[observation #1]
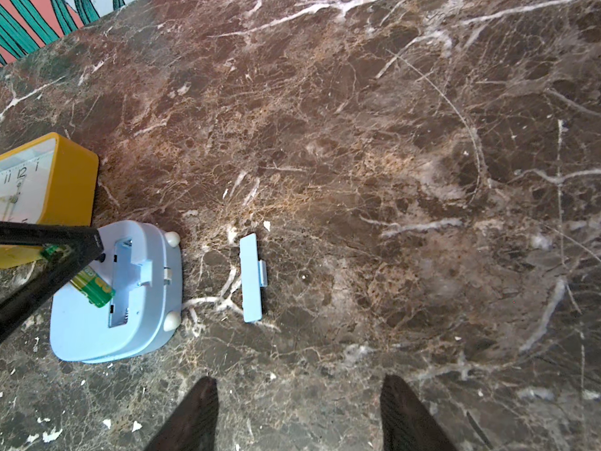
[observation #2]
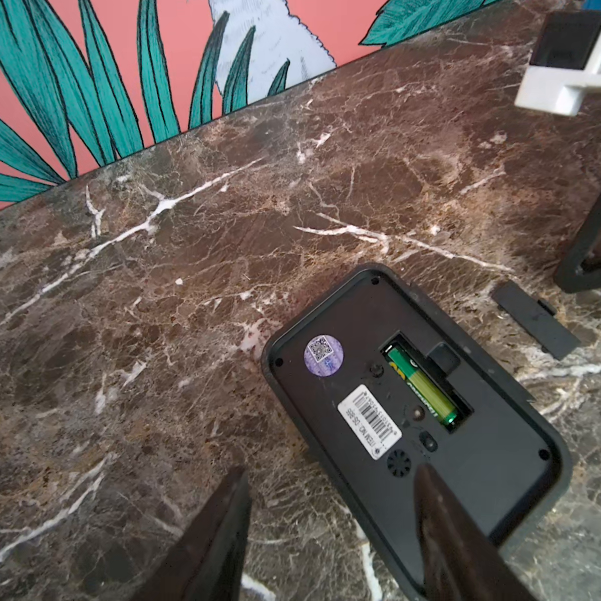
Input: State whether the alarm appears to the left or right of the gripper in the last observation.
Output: right
